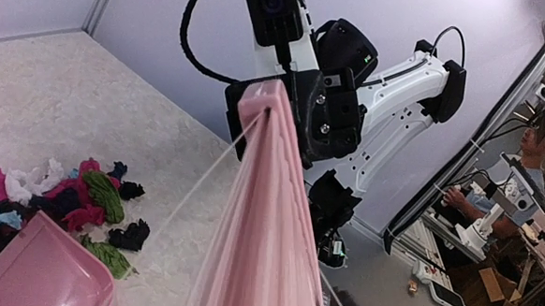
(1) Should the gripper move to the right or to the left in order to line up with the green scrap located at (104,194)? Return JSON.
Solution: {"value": "left"}
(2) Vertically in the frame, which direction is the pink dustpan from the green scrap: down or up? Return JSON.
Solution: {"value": "down"}
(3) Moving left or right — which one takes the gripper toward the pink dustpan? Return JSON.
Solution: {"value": "left"}
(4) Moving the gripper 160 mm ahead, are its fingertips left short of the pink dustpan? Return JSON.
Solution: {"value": false}
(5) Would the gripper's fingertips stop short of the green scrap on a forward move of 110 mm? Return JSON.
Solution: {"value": true}
